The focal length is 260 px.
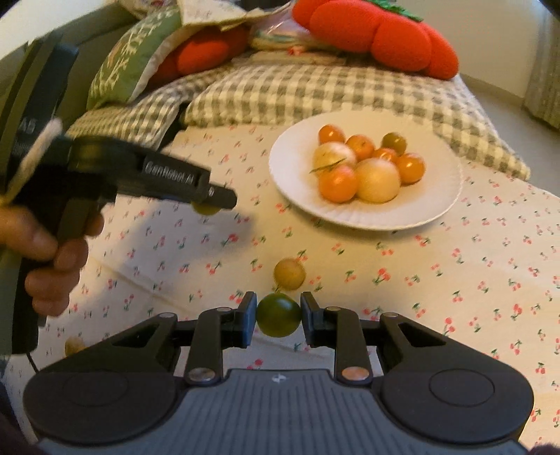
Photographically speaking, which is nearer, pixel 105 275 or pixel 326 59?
pixel 105 275

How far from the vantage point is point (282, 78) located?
1.244 ft

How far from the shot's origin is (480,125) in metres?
0.272

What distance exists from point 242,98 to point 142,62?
10.56 inches

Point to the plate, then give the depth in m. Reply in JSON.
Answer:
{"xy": [290, 189], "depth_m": 0.242}

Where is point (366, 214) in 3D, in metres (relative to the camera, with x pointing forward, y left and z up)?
(0.222, -0.079, 0.021)

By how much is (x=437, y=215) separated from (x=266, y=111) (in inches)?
12.14

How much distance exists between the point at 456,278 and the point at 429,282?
31 millimetres

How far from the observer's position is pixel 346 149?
0.257 meters

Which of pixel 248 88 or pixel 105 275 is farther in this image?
pixel 248 88

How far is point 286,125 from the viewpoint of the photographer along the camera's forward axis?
384 millimetres

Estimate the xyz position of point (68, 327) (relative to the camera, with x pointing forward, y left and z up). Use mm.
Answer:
(217, 244, -105)

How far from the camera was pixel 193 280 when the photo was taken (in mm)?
239

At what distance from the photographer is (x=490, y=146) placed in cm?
26.6

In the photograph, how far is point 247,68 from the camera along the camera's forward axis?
1.473 ft

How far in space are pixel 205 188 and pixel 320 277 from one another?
4.85 inches

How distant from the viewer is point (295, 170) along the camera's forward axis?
0.273 metres

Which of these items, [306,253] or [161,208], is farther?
[161,208]

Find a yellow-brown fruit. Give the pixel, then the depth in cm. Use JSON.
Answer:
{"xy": [289, 273], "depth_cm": 20.9}
